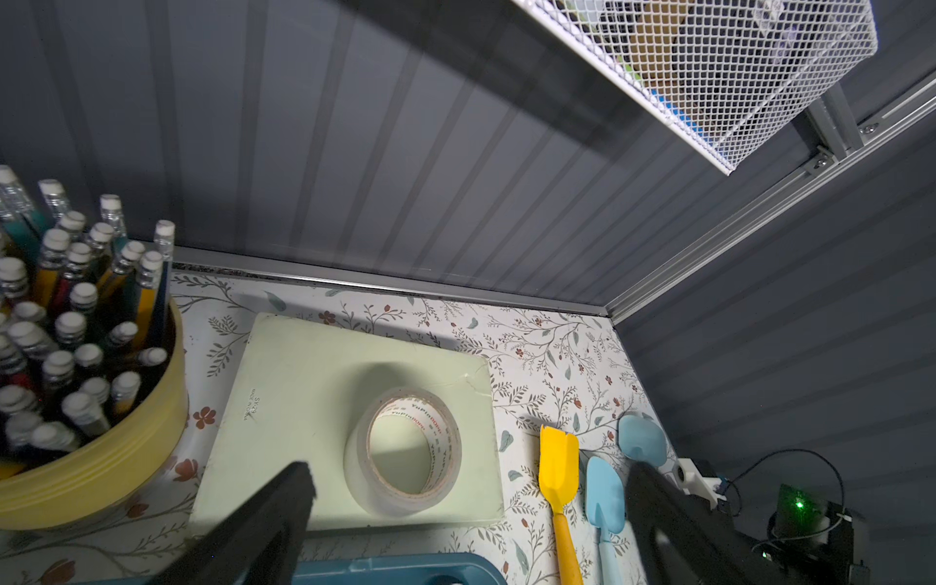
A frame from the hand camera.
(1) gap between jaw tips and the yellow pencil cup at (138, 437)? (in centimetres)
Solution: ~19.0 cm
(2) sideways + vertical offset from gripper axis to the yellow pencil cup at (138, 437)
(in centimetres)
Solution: left 17.3 cm / down 5.3 cm
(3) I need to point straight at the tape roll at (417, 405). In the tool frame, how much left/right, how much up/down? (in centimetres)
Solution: left 4.9 cm / down 15.1 cm
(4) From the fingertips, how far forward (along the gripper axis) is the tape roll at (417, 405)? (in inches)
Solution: ~7.0 in
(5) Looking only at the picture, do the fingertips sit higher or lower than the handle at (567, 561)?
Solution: higher
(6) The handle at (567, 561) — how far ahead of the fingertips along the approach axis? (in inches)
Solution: ~5.5 in
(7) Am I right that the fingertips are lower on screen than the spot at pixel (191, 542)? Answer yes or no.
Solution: no
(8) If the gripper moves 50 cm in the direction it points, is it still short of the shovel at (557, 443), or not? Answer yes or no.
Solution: no
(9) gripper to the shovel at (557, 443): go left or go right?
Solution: right
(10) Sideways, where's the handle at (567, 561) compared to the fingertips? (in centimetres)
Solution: right 11.3 cm
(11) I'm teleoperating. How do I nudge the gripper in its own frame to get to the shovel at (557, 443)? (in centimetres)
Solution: right 12.5 cm / down 29.3 cm / forward 25.4 cm
